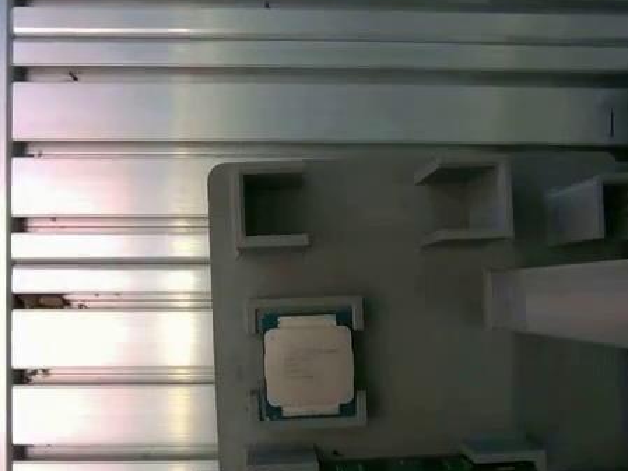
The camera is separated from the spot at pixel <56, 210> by 28.2 cm.
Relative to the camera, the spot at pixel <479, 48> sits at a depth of 31.1 cm.
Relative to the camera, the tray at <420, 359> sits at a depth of 28.5 cm.
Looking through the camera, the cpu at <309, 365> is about 26.5 cm away.
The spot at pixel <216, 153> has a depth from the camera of 29.3 cm.
